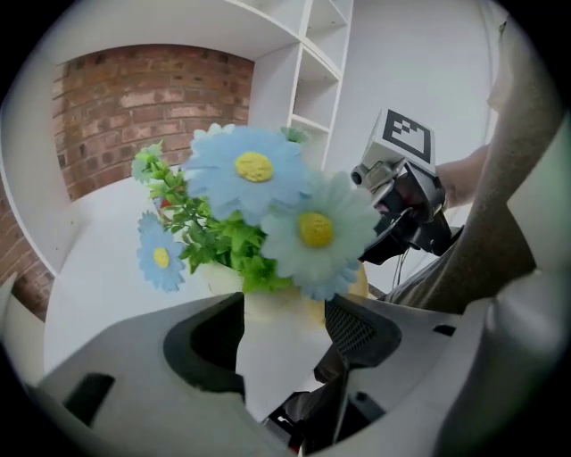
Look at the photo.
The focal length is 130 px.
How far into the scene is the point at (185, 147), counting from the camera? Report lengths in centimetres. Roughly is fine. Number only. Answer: 41
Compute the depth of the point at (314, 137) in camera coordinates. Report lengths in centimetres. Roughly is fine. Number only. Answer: 58
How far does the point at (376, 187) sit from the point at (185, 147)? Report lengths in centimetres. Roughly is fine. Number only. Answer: 64
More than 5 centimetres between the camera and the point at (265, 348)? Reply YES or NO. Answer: YES
